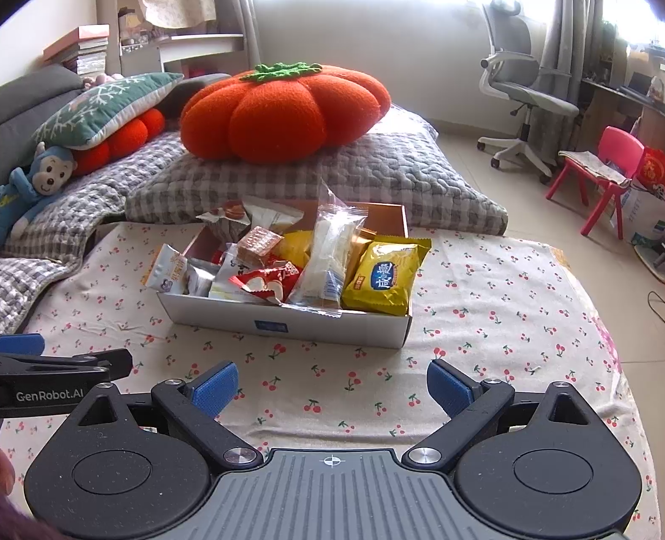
### Point to a yellow packet.
column 385, row 272

### Give me the depth of the office chair. Give it in mm.
about 1202 millimeters

### The big orange pumpkin cushion is how far from the camera in mm?
about 383 millimeters

